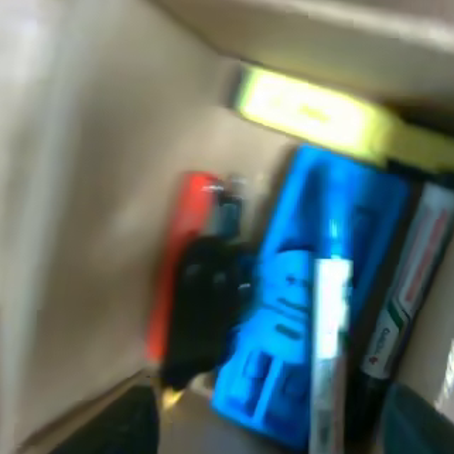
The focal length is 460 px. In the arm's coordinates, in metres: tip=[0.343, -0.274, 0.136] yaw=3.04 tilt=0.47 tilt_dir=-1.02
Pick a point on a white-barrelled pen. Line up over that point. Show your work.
White-barrelled pen: at (330, 352)
Where the gripper would land: (337, 306)
Gap right in the image ≈ -0.003 m
Gap up in the image ≈ -0.021 m
Image right, in the arm's axes = (cos(yaw), sin(yaw)) = (cos(3.04), sin(3.04)) = (-0.995, 0.101)
Image up, in the arm's axes = (-sin(yaw), cos(yaw)) = (-0.101, -0.995)
Move = gap right · image right + gap up · image up = -0.003 · (-0.995, 0.101) + (-0.021) · (-0.101, -0.995) = (0.005, 0.021) m
New position = tip + move = (0.343, -0.274) + (0.005, 0.021) = (0.348, -0.253) m
Length of the move = √(0.005² + 0.021²) = 0.022 m
Lined up before the move (within 0.02 m)? 0.022 ≥ 0.02, so no
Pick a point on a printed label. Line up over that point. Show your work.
Printed label: at (412, 282)
Where the gripper would land: (337, 306)
Gap right in the image ≈ 0.031 m
Gap up in the image ≈ 0.010 m
Image right, in the arm's axes = (cos(yaw), sin(yaw)) = (cos(3.04), sin(3.04)) = (-0.995, 0.101)
Image up, in the arm's axes = (-sin(yaw), cos(yaw)) = (-0.101, -0.995)
Move = gap right · image right + gap up · image up = 0.031 · (-0.995, 0.101) + 0.010 · (-0.101, -0.995) = (-0.032, -0.007) m
New position = tip + move = (0.343, -0.274) + (-0.032, -0.007) = (0.311, -0.281) m
Length of the move = √((-0.032)² + (-0.007)²) = 0.033 m
Lined up before the move (within 0.02 m)? 0.033 ≥ 0.02, so no
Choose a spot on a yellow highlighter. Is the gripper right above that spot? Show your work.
Yellow highlighter: at (335, 113)
Where the gripper would land: (337, 306)
Gap right in the image ≈ -0.006 m
Gap up in the image ≈ 0.085 m
Image right, in the arm's axes = (cos(yaw), sin(yaw)) = (cos(3.04), sin(3.04)) = (-0.995, 0.101)
Image up, in the arm's axes = (-sin(yaw), cos(yaw)) = (-0.101, -0.995)
Move = gap right · image right + gap up · image up = -0.006 · (-0.995, 0.101) + 0.085 · (-0.101, -0.995) = (-0.003, -0.085) m
New position = tip + move = (0.343, -0.274) + (-0.003, -0.085) = (0.340, -0.359) m
Length of the move = √((-0.003)² + (-0.085)²) = 0.085 m
Lined up (within 0.02 m)? 0.085 ≥ 0.02, so no
